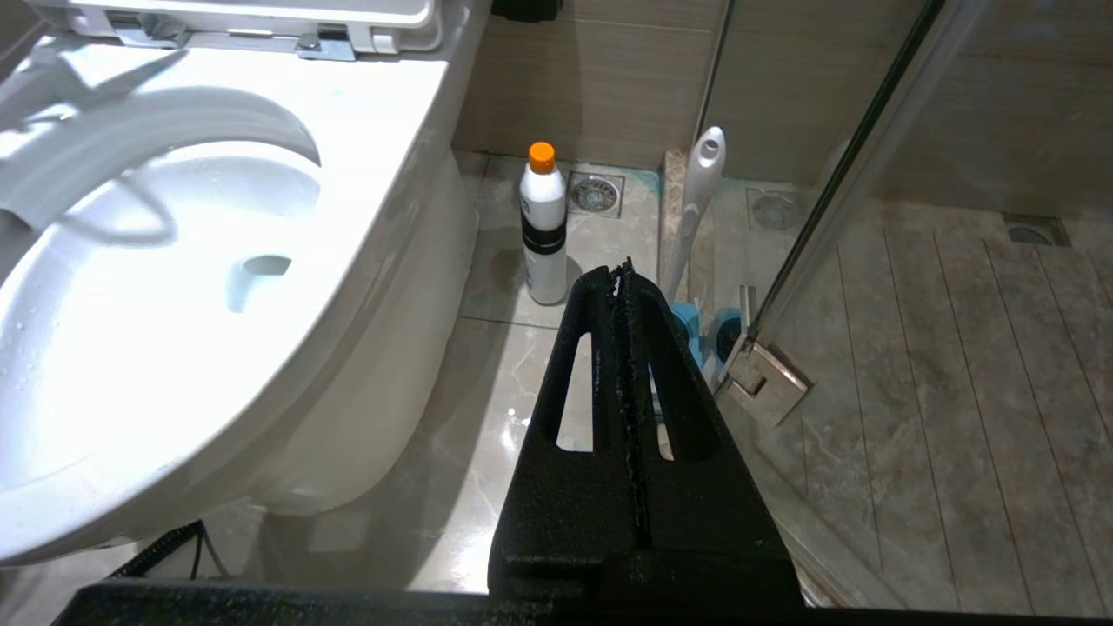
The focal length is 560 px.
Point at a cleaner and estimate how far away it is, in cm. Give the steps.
Pixel: (543, 229)
Opposite edges: (521, 224), (566, 223)
Size in the image = sqrt((566 - 521)**2 + (224 - 223)**2) = 45 px
Real size ~ 6.1 cm
Depth = focal length * real size / size in the image = 560 * 6.1 / 45 = 75.9 cm
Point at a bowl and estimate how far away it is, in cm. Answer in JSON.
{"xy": [156, 286], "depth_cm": 59.3}
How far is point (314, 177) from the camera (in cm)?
57.6
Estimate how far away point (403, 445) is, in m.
0.772
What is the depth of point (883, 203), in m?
0.318
